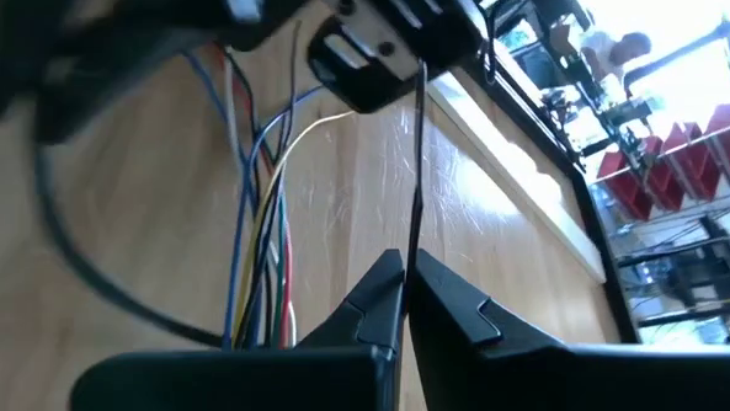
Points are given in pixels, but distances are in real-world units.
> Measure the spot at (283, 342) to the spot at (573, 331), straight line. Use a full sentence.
The distance of the spot at (283, 342) from the spot at (573, 331) is about 33.8 cm.
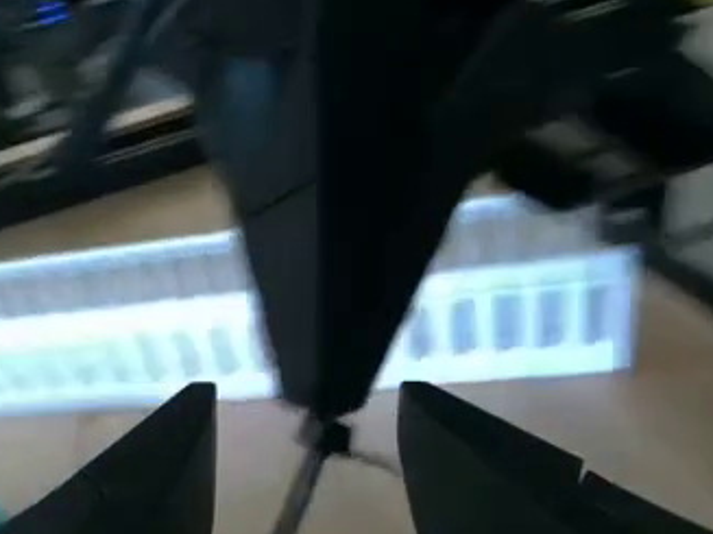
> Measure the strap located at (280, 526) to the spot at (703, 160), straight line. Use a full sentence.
The distance of the strap located at (280, 526) from the spot at (703, 160) is about 14.9 cm.
